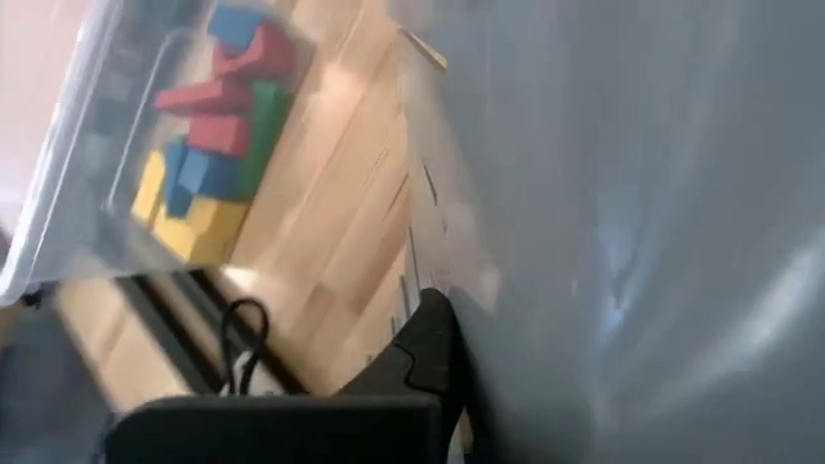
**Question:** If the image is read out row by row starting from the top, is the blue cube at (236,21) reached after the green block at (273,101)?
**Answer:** no

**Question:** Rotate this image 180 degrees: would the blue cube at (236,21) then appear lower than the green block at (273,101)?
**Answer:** yes

